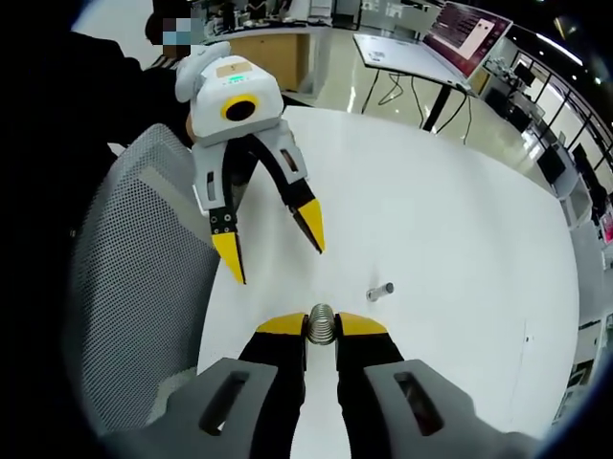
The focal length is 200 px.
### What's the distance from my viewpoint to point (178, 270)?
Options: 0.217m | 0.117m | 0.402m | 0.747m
0.217m

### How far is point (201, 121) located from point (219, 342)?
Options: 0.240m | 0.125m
0.240m

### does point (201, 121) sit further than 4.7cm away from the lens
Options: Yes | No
Yes

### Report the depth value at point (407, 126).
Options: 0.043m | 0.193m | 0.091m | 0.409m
0.409m

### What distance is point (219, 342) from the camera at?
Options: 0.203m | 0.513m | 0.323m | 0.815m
0.203m

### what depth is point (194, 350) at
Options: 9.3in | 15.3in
9.3in

